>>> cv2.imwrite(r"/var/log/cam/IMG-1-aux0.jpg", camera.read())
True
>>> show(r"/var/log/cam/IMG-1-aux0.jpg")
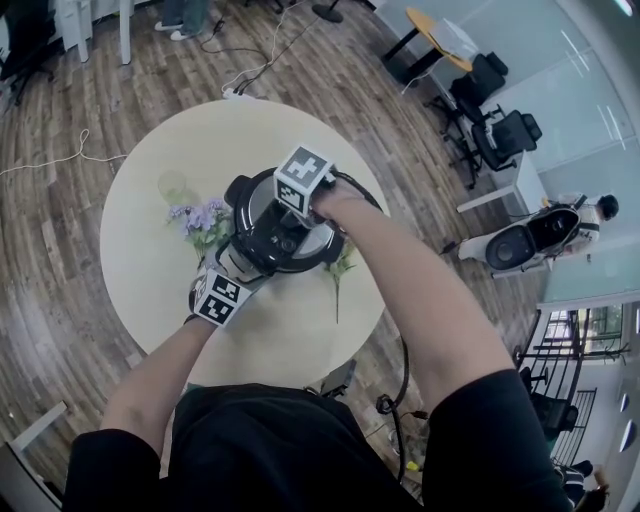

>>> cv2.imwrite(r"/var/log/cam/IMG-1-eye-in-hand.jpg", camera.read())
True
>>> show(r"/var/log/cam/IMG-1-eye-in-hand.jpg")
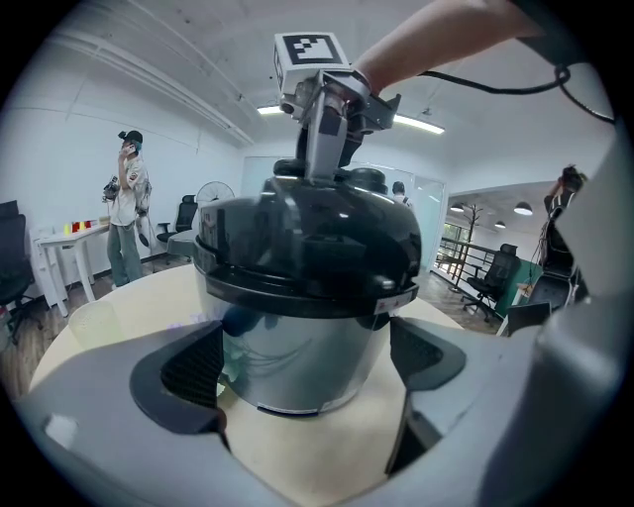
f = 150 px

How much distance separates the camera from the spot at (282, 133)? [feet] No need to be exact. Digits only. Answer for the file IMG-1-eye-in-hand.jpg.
11
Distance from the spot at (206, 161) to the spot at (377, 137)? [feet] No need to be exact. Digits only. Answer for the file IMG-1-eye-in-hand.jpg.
14
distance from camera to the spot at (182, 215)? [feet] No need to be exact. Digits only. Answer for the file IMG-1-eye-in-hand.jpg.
7
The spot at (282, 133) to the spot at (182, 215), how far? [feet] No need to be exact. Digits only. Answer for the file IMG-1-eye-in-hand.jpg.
11
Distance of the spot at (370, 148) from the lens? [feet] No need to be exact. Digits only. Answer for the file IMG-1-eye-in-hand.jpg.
11
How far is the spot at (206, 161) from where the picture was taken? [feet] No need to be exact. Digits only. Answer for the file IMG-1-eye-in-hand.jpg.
9
